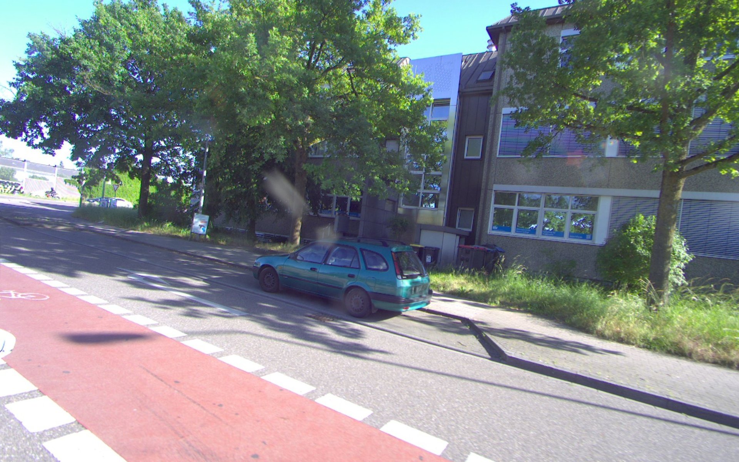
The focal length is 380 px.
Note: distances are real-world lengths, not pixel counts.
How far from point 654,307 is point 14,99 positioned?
2828 centimetres

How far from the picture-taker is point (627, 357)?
21.1ft

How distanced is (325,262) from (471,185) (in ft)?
47.5

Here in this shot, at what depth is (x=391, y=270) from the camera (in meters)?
7.09

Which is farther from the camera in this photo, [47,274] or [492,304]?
[492,304]

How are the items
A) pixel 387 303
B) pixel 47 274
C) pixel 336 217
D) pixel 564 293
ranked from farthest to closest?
pixel 336 217, pixel 564 293, pixel 47 274, pixel 387 303

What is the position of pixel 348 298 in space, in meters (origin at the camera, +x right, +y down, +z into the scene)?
(-0.44, 1.07, 7.43)

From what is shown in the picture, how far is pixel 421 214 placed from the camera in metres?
21.0

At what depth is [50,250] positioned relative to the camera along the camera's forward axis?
10892 mm

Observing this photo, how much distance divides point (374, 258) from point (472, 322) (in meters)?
2.37

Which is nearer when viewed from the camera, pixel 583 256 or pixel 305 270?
pixel 305 270

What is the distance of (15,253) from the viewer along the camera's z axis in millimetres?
9419

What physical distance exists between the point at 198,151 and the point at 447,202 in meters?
12.9

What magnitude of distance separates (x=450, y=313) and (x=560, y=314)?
2953mm

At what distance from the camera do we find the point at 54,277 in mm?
7334

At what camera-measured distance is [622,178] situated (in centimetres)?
1647

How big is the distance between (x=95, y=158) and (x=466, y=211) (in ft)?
72.5

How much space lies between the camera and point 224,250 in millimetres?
15127

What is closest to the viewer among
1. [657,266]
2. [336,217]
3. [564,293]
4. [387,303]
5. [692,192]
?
[387,303]

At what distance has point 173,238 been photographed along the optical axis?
17.7m

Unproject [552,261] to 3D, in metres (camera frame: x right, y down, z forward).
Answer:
(8.48, 0.90, 17.74)

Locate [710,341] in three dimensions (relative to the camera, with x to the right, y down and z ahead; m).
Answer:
(6.58, 1.86, 7.36)

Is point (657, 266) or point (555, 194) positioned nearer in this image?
point (657, 266)
